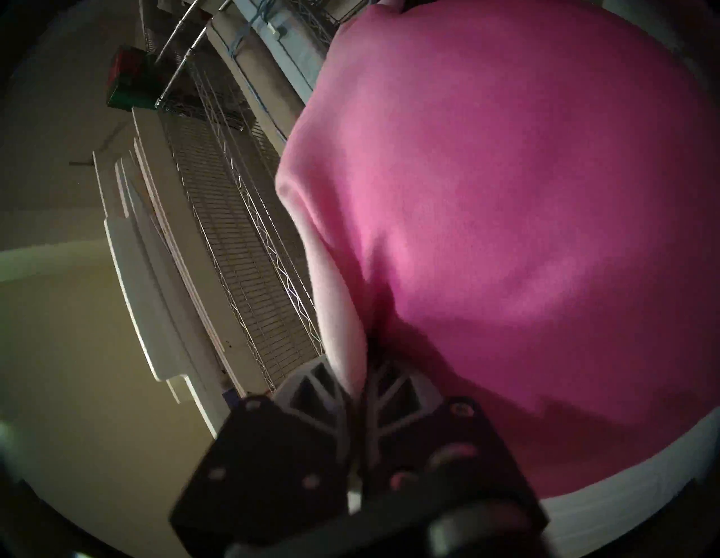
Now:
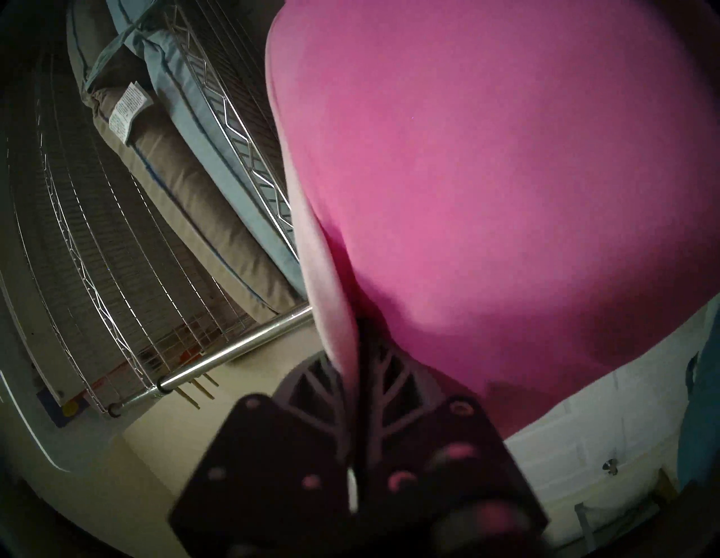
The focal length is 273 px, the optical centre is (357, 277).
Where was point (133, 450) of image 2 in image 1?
hidden
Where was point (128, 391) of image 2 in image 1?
hidden
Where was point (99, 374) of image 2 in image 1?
[277, 380]
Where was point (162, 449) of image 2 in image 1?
hidden
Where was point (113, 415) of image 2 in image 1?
hidden
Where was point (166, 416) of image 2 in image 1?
hidden
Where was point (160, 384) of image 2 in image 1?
hidden
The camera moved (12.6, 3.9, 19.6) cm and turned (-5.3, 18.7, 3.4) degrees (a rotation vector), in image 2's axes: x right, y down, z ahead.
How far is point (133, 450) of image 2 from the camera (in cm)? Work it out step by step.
In image 1: hidden, so can't triangulate
Depth ≈ 138.8 cm
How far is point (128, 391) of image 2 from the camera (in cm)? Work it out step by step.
In image 1: hidden, so can't triangulate
Depth ≈ 57.4 cm
